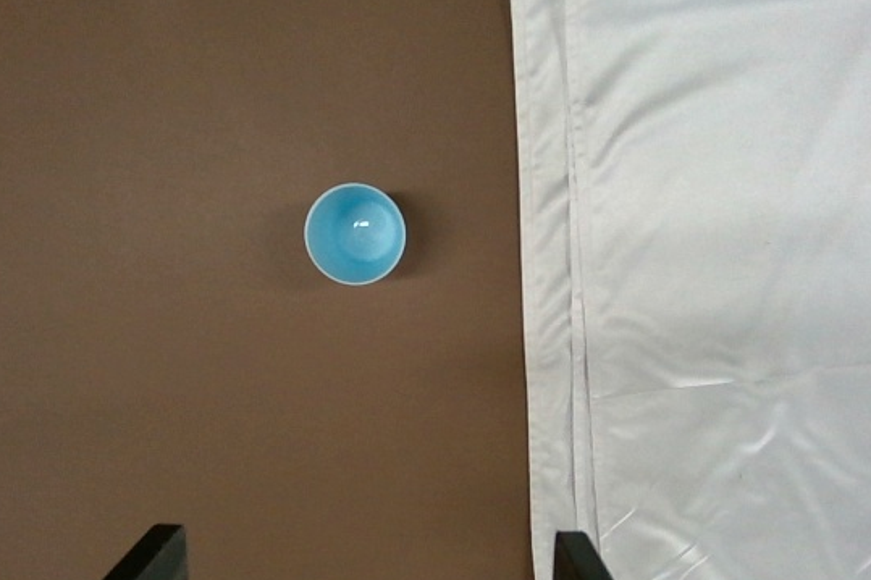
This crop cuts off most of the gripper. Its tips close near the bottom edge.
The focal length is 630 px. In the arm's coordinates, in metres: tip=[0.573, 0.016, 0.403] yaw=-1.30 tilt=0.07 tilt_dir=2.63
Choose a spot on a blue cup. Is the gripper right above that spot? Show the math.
Blue cup: at (353, 223)
Spot straight below the gripper: (422, 329)
Offset right in the image ≈ -0.060 m
Offset up in the image ≈ 0.095 m
Image right, in the arm's axes = (cos(yaw), sin(yaw)) = (cos(-1.30), sin(-1.30)) = (0.267, -0.964)
Image up, in the arm's axes = (-sin(yaw), cos(yaw)) = (0.964, 0.267)
Move = offset right * image right + offset up * image up = -0.060 * (0.267, -0.964) + 0.095 * (0.964, 0.267) = (0.076, 0.083) m
Target = tip + move = (0.573, 0.016) + (0.076, 0.083) = (0.649, 0.099) m
Distance to move = sqrt(0.076^2 + 0.083^2) = 0.113 m
Lined up (within 0.02 m)? 0.113 >= 0.02, so no
